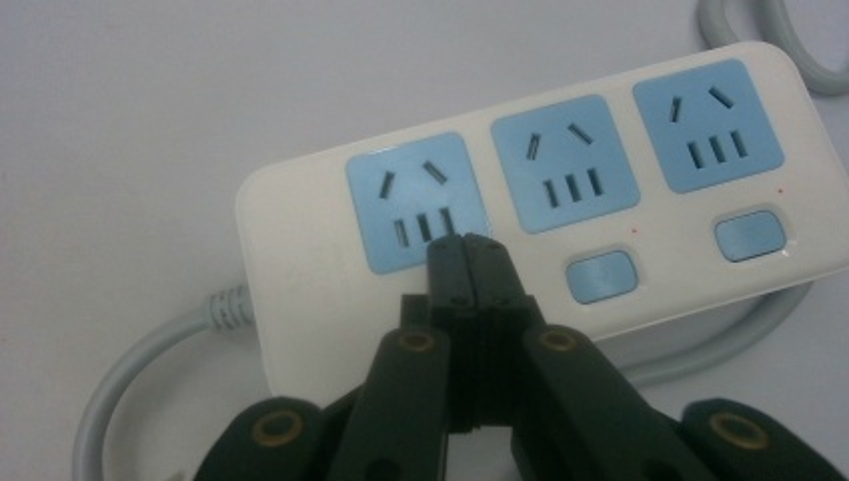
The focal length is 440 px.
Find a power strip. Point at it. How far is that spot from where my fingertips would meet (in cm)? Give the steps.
Where the fingertips would meet: pixel (458, 265), depth ≈ 11.2 cm
Power strip: pixel (561, 121), depth ≈ 12.2 cm
Forward = object depth - fingertip depth = 12.2 - 11.2 = 1.0 cm
Right of the fingertips ≈ 3.0 cm
Down from the fingertips ≈ -4.0 cm
Straight-line distance = sqrt(forward^2 + right^2 + down^2) = sqrt(1.0^2 + 3.0^2 + (-4.0)^2) = 5.1 cm
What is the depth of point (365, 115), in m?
0.156
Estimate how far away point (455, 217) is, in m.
0.118
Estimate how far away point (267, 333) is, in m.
0.114
